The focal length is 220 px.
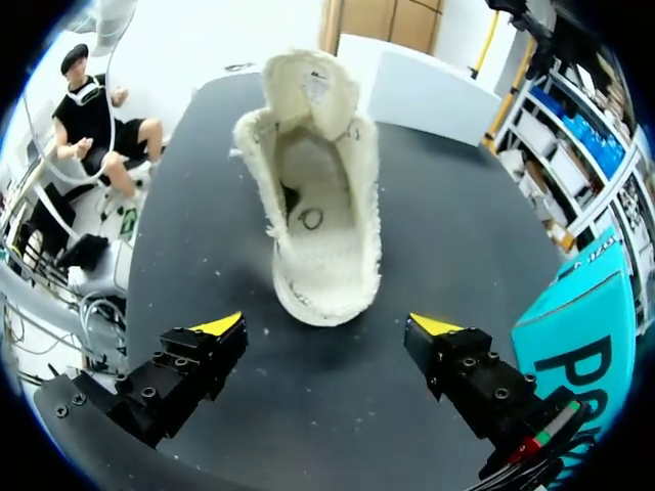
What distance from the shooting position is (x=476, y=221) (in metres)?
0.243

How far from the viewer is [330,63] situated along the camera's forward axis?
0.128 m

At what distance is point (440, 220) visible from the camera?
23.3 centimetres

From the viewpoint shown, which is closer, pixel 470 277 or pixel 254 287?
pixel 254 287

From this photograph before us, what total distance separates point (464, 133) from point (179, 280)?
0.540m

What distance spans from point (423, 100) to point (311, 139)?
0.258 meters

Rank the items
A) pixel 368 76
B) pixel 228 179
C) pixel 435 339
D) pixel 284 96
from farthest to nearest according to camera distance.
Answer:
pixel 368 76, pixel 228 179, pixel 284 96, pixel 435 339

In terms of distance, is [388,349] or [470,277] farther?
[470,277]

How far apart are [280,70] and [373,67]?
23.1cm

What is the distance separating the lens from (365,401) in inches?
5.10

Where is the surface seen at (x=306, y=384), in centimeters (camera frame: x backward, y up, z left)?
(-13.3, -10.3, 1.5)

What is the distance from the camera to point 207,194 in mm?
211

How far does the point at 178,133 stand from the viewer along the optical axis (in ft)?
0.914

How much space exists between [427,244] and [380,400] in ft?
0.515

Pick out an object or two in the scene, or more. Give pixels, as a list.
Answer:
- teal shoebox (578, 327)

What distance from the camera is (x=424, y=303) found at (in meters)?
0.177

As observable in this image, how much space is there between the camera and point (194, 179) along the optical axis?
222mm

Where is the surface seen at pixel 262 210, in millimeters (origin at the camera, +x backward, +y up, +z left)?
(-207, 33, 64)
